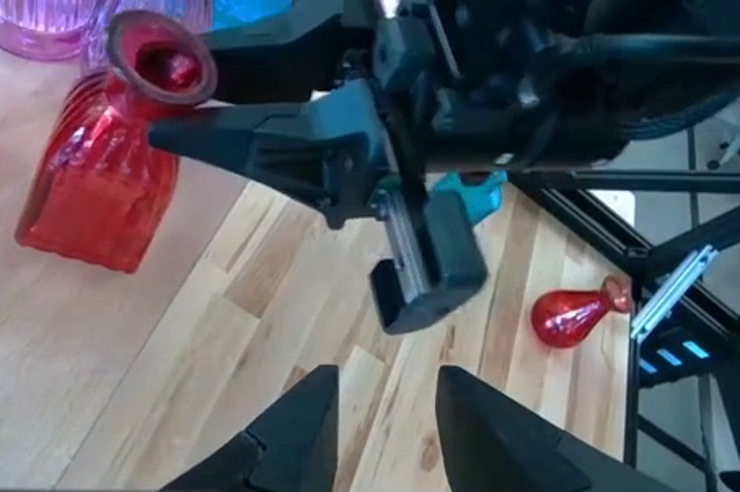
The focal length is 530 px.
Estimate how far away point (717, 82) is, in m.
0.179
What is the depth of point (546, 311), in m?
0.605
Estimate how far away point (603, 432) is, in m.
0.616
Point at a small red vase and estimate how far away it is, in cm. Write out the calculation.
Position in the image: (569, 311)
Endpoints: (533, 327), (629, 301)
Apparent size = sqrt((629 - 533)^2 + (327 - 301)^2) = 99 px
True size ≈ 10.4 cm
Distance from the camera = focal length * true size / apparent size = 530 * 10.4 / 99 = 55.7 cm
